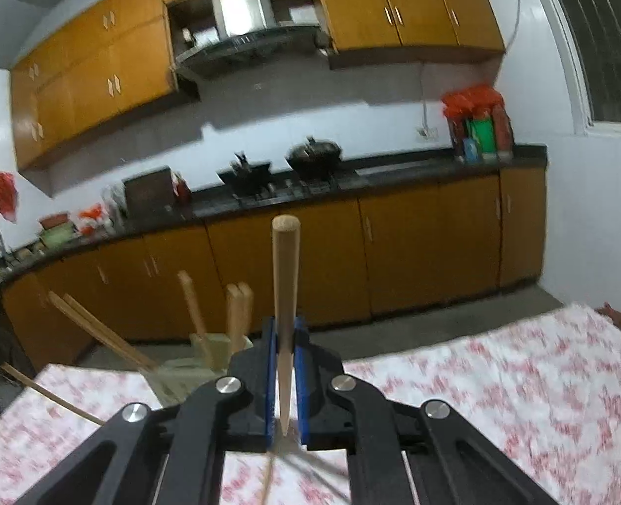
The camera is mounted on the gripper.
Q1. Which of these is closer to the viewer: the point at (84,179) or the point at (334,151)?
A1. the point at (334,151)

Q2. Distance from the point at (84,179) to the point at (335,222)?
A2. 2.06m

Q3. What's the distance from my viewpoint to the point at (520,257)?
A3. 1.49m

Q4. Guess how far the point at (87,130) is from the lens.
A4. 1.48m

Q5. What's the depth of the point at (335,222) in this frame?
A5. 1.45m

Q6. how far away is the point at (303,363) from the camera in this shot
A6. 0.09m

